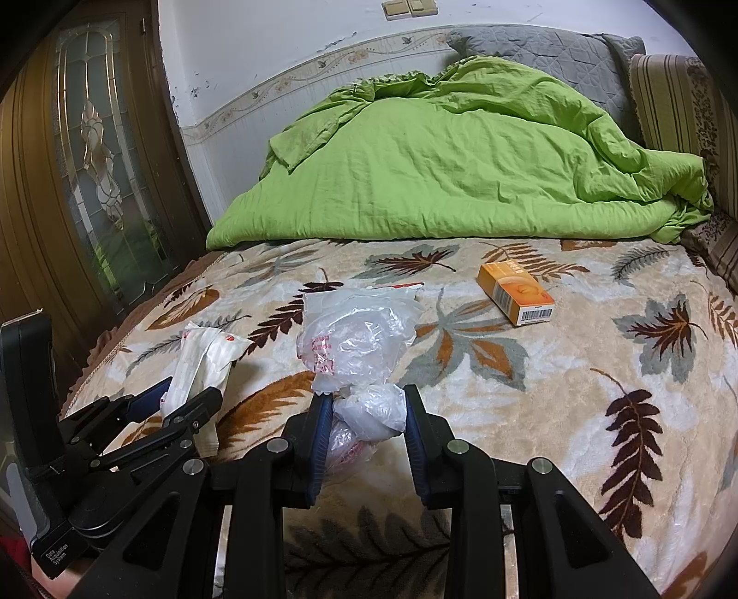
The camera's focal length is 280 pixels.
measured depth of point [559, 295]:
26 cm.
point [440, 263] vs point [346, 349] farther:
Point [440, 263].
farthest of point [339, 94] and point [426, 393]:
Point [339, 94].
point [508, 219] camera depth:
41 cm.
